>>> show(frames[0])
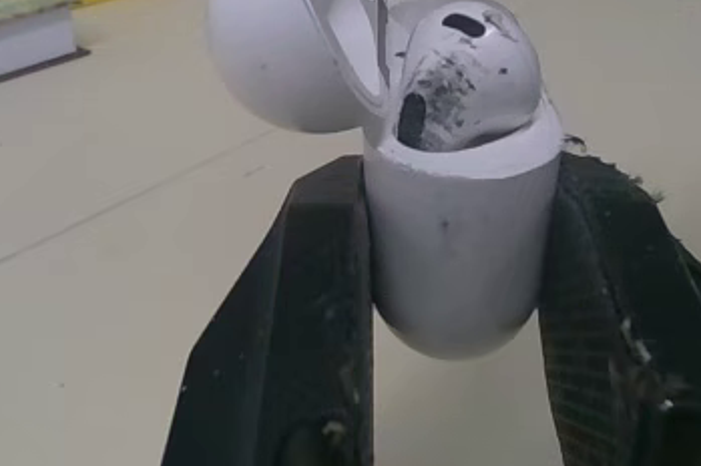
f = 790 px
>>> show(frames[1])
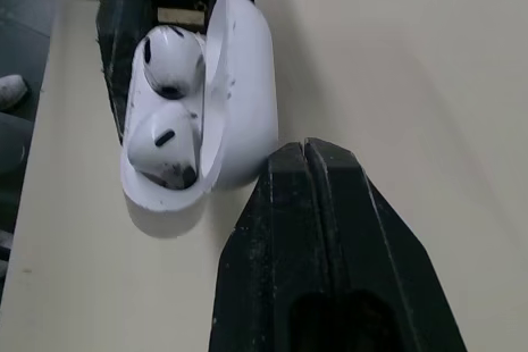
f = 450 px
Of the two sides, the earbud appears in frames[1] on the left.
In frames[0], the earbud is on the right.
